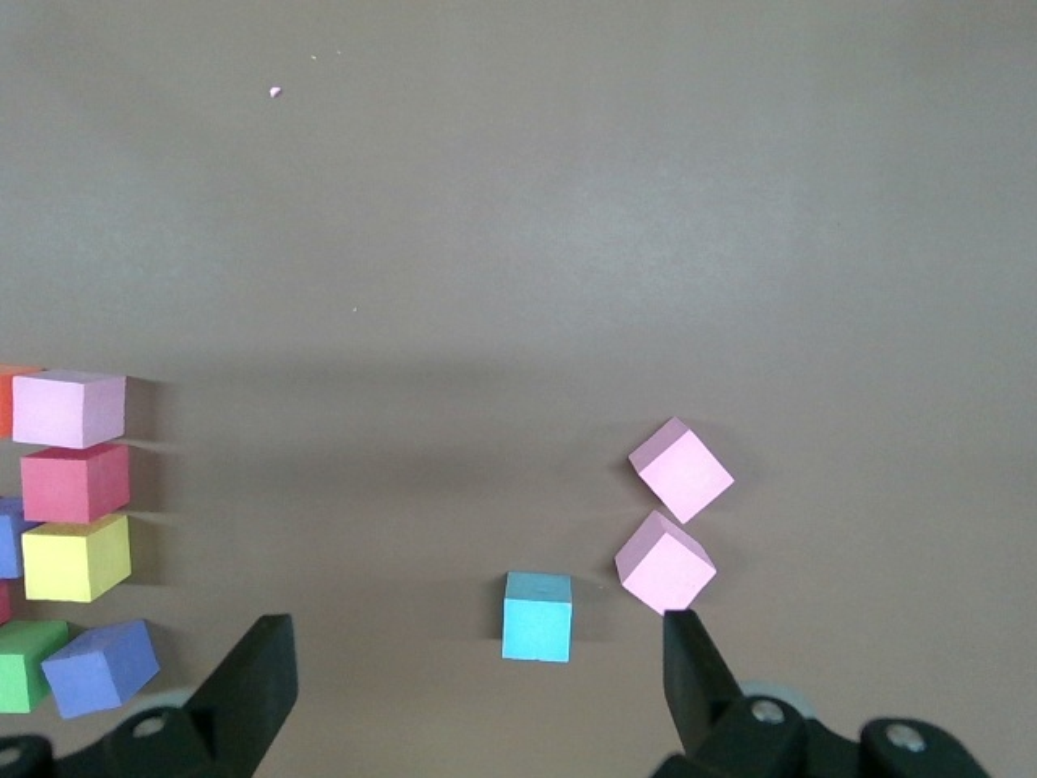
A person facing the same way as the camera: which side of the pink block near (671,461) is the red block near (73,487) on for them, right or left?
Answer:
Left.
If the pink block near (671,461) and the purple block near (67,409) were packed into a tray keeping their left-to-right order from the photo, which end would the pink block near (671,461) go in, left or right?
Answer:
Right.
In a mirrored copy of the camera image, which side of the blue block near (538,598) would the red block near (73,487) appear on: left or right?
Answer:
Right.
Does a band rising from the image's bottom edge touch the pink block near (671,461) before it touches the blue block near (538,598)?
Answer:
No.
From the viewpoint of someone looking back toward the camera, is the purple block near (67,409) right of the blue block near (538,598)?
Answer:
Yes.
